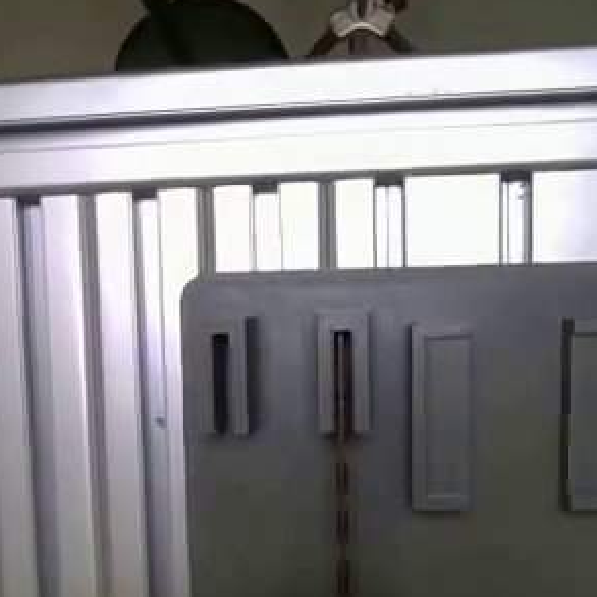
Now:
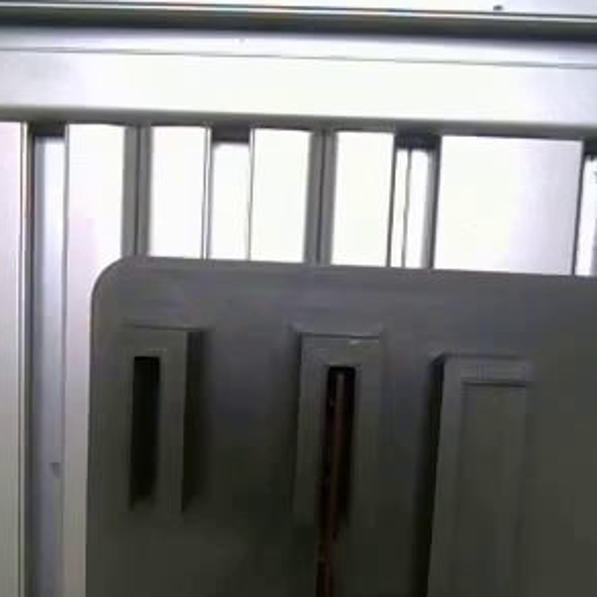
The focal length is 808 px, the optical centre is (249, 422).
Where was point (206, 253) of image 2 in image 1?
[254, 268]
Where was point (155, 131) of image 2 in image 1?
[215, 190]
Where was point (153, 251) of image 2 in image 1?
[219, 269]
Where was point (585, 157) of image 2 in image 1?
[504, 184]
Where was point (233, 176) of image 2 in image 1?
[268, 216]
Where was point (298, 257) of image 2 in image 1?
[315, 266]
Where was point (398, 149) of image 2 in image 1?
[377, 189]
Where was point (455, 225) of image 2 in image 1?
[418, 236]
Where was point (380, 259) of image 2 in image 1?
[369, 263]
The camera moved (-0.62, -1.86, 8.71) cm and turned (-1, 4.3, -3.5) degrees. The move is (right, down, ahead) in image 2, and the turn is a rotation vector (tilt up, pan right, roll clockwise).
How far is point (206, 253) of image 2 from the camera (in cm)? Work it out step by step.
Same point in image 1: (254, 268)
Lens distortion: small
Corrected for the turn = (254, 268) rotated by (1, -4.3, 3.5) degrees = (203, 252)
Shift in x = 203 − 206 = -3 px, too small to triangulate
Estimated depth ≈ 17.4 cm
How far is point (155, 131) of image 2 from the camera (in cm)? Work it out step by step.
Same point in image 1: (215, 190)
Lens distortion: small
Corrected for the turn = (215, 190) rotated by (1, -4.3, 3.5) degrees = (169, 170)
Shift in y = 170 − 131 = 39 px
Pixels from centre = 170 − 422 = -252 px
Depth = (focal length × move down − pixels from centre × move ahead) ÷ shift = (808 × (-1.86) − (-252) × 8.71) ÷ 39 = (-1502.88 − (-2194.92)) ÷ 39 = 692.04 ÷ 39 = 17.7 cm
